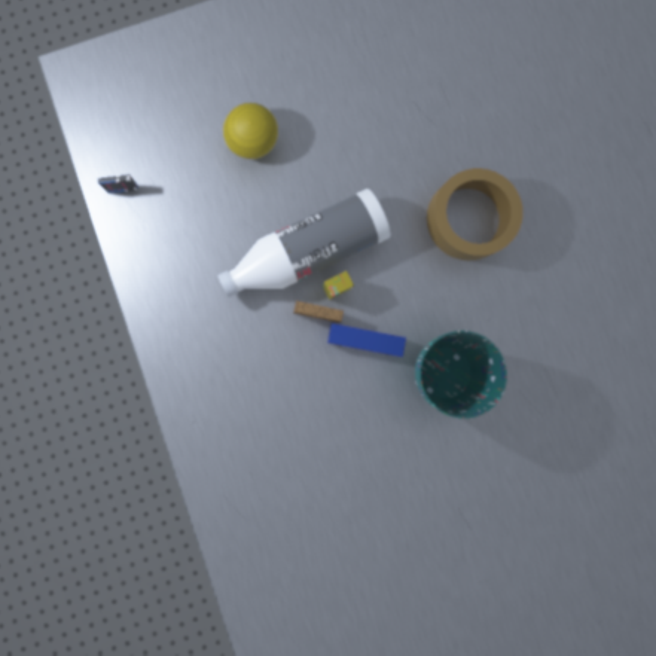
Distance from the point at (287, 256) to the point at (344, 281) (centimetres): 7.2 cm
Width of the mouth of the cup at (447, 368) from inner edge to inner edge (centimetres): 9.3 cm
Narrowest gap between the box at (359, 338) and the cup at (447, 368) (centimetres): 1.7 cm
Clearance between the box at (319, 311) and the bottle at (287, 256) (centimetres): 2.0 cm
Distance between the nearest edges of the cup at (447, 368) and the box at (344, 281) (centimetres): 10.6 cm
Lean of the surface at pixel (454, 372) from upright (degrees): 90 degrees
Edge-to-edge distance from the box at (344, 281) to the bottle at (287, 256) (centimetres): 1.5 cm
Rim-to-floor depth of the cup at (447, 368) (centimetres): 8.6 cm
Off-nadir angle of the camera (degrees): 5 degrees
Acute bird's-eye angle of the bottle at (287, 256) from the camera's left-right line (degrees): 26 degrees
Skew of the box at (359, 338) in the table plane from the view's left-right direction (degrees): 11 degrees
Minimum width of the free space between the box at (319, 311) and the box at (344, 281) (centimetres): 1.2 cm
